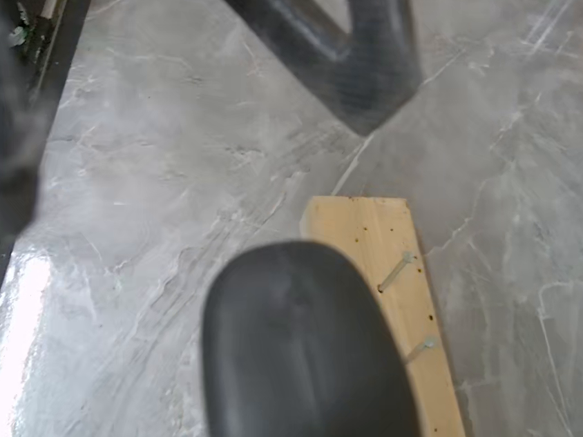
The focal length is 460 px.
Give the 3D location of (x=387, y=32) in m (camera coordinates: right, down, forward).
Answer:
(0.015, -0.028, 0.073)

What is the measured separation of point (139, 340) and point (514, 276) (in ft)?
1.002

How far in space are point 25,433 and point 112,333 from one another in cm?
7.0

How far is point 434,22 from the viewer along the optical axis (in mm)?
552

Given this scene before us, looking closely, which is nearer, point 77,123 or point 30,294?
point 30,294

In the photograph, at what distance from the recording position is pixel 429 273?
15.18 inches

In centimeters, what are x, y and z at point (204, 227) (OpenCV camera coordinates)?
(-6.9, 0.6, 36.9)

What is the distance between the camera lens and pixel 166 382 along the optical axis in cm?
31.1

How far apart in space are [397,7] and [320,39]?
0.059 feet

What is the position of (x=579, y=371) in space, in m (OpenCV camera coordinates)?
(0.223, 0.110, 0.369)

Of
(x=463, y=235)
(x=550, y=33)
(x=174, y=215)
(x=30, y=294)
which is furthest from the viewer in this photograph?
(x=550, y=33)

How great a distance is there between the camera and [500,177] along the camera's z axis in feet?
1.479

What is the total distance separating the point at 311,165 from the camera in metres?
0.417

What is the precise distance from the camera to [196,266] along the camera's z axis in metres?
0.352

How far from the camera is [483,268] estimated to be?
0.398m

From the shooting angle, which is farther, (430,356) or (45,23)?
(45,23)

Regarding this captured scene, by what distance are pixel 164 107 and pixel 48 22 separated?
0.483ft

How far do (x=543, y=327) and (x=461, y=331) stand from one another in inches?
2.89

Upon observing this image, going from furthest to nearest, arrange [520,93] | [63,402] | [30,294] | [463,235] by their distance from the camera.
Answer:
1. [520,93]
2. [463,235]
3. [30,294]
4. [63,402]

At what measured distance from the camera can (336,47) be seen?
0.083m

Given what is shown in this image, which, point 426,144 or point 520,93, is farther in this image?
point 520,93

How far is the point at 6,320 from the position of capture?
0.311 meters

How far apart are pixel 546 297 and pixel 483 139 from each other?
158 mm
